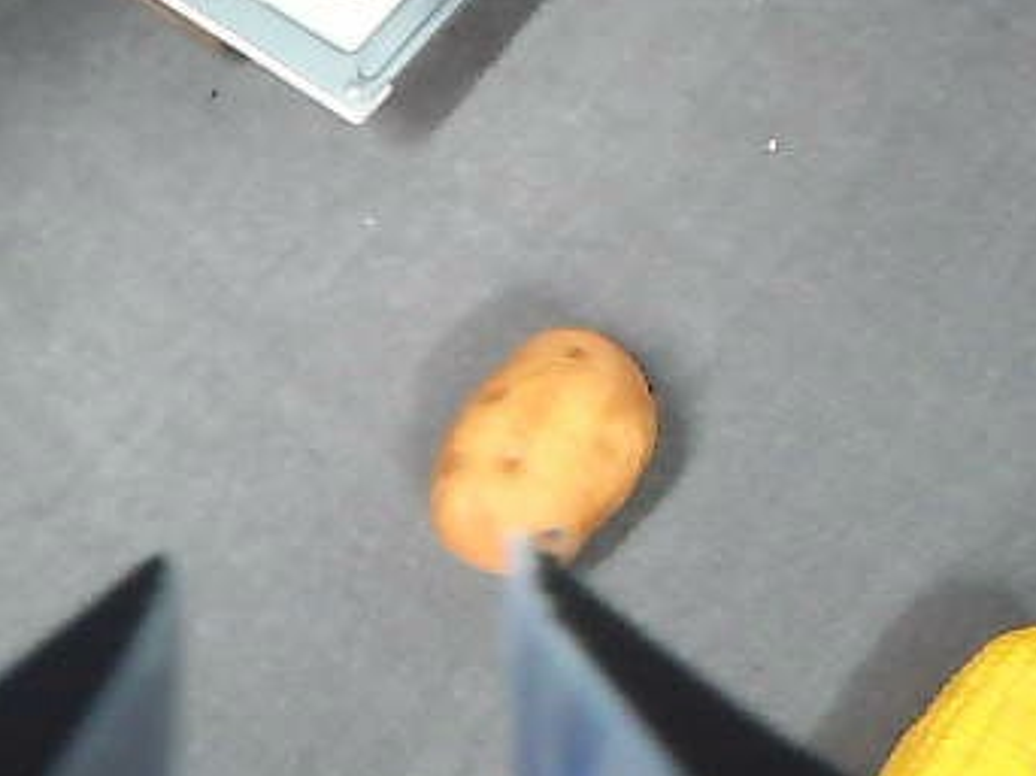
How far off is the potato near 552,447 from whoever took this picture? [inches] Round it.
17
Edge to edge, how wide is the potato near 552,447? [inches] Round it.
2
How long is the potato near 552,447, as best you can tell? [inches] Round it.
3
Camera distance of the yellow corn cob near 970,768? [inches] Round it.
16
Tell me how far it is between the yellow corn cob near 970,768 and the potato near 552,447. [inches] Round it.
6
